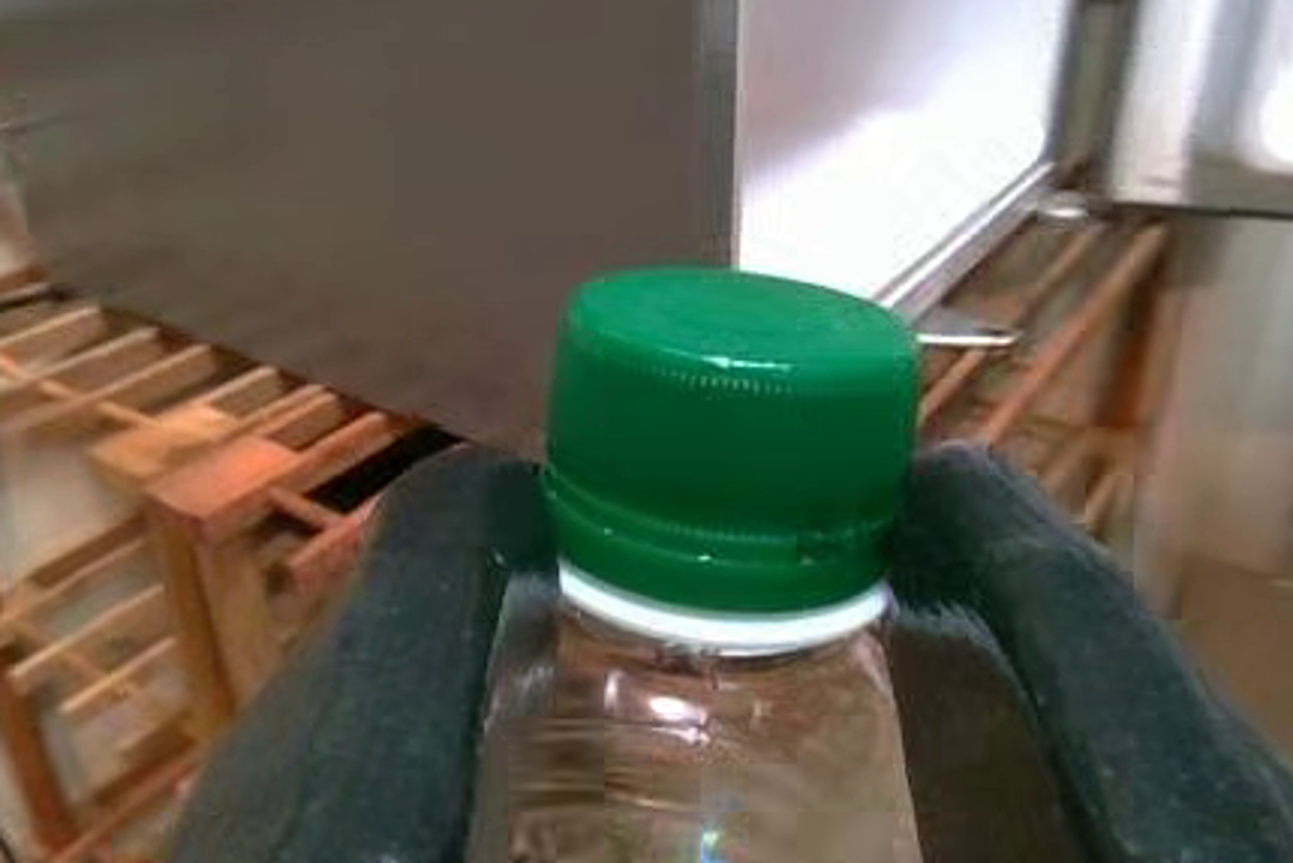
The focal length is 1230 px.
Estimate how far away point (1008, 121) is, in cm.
66.0
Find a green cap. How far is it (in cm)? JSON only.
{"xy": [729, 407], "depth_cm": 8.0}
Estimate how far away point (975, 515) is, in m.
0.078
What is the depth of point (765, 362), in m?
0.079
